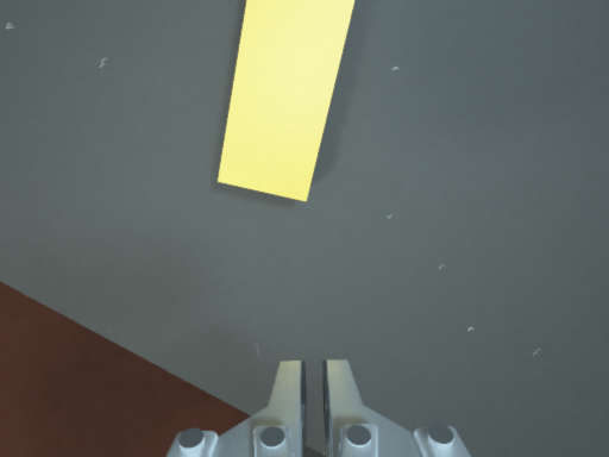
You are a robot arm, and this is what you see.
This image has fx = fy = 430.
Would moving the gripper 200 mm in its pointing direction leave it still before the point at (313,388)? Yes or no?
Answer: No
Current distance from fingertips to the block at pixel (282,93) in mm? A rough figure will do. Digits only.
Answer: 110
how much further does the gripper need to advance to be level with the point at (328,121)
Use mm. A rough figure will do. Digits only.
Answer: 112
